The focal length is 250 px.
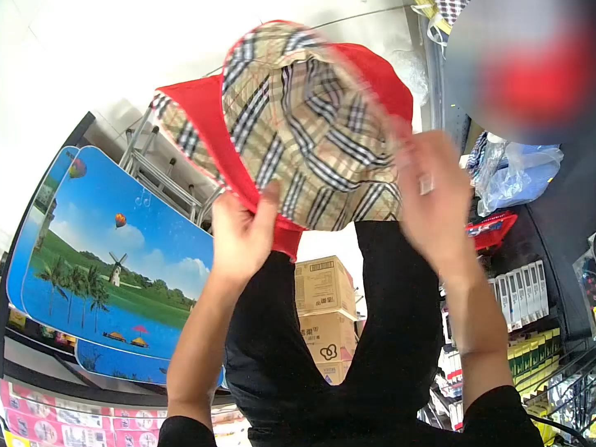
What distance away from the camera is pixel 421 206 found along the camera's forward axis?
201 mm

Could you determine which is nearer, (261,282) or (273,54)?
(273,54)

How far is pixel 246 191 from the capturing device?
23.6 cm

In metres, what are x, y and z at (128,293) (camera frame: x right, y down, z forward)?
(-0.382, 0.160, 0.462)

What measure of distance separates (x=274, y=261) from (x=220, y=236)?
20.4 cm

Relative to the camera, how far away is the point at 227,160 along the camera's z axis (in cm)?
21.0

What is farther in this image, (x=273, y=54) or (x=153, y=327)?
(x=153, y=327)

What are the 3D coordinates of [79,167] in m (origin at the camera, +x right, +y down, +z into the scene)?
(-0.484, -0.117, 0.391)

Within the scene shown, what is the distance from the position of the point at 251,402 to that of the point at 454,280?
1.296ft

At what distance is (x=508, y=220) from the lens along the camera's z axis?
0.801 meters

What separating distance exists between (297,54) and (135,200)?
21.53 inches

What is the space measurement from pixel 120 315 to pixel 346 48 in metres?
0.614

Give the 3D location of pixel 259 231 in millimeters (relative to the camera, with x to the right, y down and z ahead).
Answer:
(-37, 8, 242)

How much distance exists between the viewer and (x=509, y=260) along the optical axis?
900 mm

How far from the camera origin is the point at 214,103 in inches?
7.45

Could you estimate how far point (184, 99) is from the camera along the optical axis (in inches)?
6.99

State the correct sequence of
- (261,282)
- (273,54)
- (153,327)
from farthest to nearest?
(153,327)
(261,282)
(273,54)

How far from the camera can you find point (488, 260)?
39.07 inches

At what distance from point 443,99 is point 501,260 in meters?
0.933

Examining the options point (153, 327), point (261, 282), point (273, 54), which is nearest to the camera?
point (273, 54)

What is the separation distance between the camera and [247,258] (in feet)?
0.805

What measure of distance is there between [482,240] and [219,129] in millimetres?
1175
